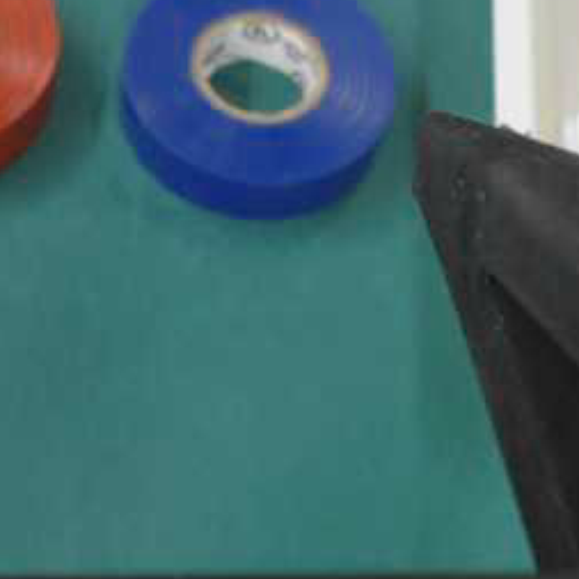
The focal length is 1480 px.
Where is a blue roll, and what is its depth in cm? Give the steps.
Position in the image: (239, 163)
Endpoints: (126, 47), (383, 132)
Apparent size = √((383 - 126)² + (132 - 47)²) = 271 px
True size ≈ 7.1 cm
Distance = focal length · true size / apparent size = 1480 · 7.1 / 271 = 38.8 cm
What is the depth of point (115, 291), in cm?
37.0
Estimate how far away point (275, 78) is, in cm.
41.5
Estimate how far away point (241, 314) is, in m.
0.37
